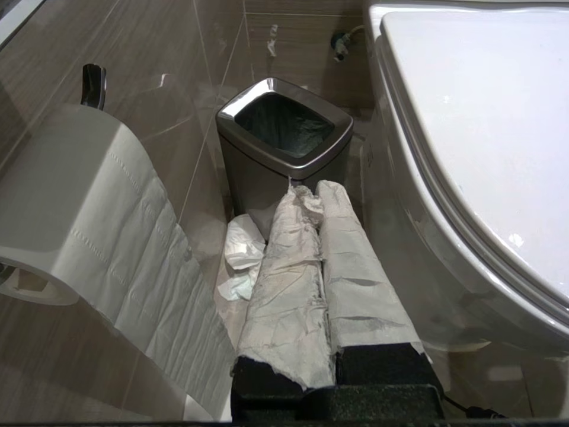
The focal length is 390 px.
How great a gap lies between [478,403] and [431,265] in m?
0.412

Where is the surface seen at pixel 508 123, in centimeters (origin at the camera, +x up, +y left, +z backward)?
(10.5, -26.0, -45.1)

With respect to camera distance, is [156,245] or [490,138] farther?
[490,138]

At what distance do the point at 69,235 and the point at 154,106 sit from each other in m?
0.323

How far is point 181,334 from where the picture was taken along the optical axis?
355 millimetres

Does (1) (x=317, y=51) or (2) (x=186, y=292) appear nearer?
(2) (x=186, y=292)

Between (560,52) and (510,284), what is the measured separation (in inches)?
14.43

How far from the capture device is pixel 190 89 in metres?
0.609

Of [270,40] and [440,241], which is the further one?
[270,40]

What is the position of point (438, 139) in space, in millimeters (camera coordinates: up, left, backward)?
(83, -174, -439)

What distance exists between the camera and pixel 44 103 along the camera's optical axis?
11.23 inches

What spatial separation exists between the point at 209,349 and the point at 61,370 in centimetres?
15.9

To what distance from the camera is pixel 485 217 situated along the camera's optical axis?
37.9 cm

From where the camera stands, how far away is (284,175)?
2.128 feet

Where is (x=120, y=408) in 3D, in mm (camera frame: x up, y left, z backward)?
(-228, 191, -439)

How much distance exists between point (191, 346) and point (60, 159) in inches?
9.62

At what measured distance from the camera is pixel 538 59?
0.522 meters

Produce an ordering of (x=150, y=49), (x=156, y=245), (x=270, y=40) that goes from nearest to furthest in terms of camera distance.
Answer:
(x=156, y=245) → (x=150, y=49) → (x=270, y=40)

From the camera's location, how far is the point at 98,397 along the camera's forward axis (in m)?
0.392

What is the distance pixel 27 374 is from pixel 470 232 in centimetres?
41.1

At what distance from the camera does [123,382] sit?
1.458ft

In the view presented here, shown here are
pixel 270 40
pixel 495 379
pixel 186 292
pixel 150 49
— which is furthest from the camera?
pixel 270 40

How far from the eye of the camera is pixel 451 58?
527mm
